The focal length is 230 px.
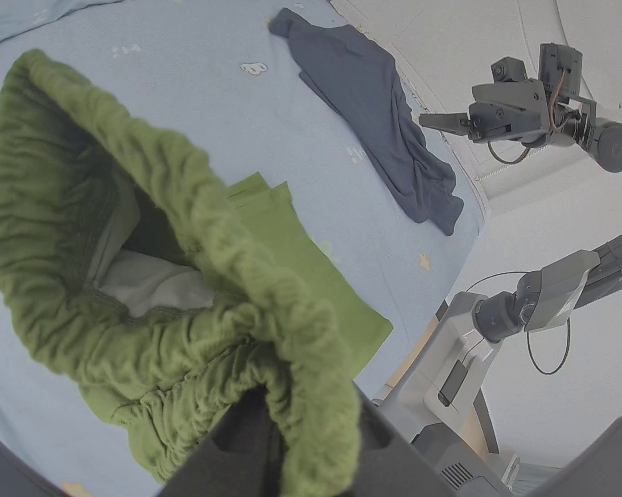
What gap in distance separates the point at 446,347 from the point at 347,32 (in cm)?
88.2

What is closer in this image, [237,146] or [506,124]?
[506,124]

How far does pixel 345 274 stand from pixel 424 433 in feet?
0.801

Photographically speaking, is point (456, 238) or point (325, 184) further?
point (456, 238)

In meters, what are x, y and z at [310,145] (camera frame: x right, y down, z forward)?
(0.000, -0.167, 0.361)

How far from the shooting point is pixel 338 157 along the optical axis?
1.257 ft

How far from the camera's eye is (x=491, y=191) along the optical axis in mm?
639

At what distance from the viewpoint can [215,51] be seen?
321mm

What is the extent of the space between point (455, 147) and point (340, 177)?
532mm

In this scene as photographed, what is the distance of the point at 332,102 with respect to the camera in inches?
16.15

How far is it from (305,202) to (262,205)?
0.252ft

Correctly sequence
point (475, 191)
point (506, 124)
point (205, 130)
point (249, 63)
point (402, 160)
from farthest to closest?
point (475, 191), point (402, 160), point (249, 63), point (205, 130), point (506, 124)

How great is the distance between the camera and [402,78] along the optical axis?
0.623 metres

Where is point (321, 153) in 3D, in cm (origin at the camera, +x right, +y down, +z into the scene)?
(1.8, -15.5, 36.7)

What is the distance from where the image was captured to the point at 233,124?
30.4cm

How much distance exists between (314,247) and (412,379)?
267 mm

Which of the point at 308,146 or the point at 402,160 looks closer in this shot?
the point at 308,146

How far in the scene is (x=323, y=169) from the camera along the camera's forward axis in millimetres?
360

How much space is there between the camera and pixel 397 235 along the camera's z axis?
1.327ft

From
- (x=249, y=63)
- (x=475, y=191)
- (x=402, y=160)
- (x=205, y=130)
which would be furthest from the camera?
(x=475, y=191)

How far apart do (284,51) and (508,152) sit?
678mm

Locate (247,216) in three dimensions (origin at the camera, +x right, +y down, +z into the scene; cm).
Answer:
(-7.3, -3.7, 26.3)

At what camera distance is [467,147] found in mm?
631
